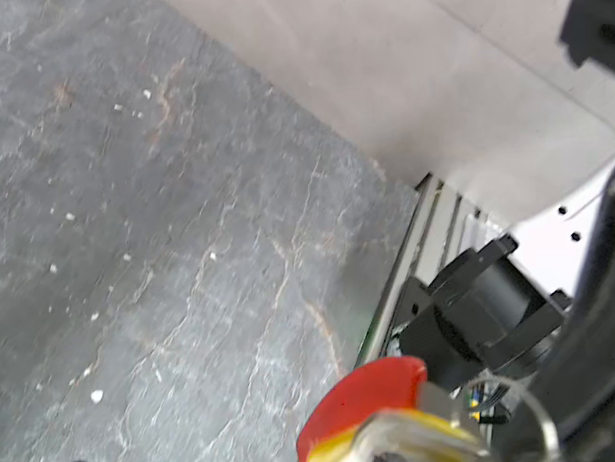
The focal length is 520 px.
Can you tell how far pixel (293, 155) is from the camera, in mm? 620 mm
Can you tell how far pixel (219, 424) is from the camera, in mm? 374 mm
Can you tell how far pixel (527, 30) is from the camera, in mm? 631 mm
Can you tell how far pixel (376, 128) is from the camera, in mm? 749 mm
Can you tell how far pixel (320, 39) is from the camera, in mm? 715 mm
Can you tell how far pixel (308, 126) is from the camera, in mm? 677 mm
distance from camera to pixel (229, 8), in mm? 735 mm
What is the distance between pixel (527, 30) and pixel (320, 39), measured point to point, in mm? 250 mm
